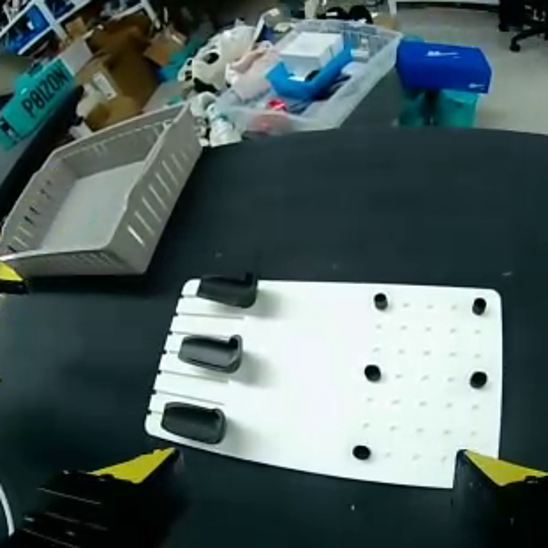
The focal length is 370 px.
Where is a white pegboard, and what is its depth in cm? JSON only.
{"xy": [298, 404], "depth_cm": 28.8}
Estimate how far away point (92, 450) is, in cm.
32.1
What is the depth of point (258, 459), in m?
0.277
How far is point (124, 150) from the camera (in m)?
0.500
